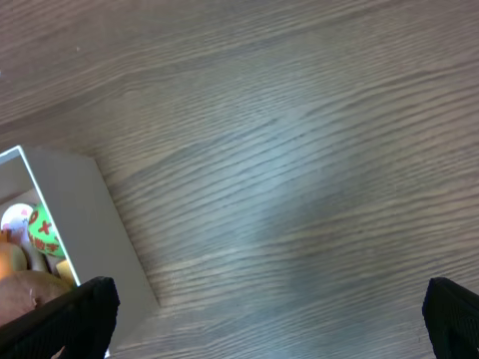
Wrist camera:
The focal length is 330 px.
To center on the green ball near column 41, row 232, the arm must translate left.
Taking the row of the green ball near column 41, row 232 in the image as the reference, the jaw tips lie below it.
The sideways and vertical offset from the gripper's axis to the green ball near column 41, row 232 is 20.8cm to the left and 9.8cm down.
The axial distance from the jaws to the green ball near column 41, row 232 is 17.5cm.
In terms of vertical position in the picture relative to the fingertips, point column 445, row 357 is further down.
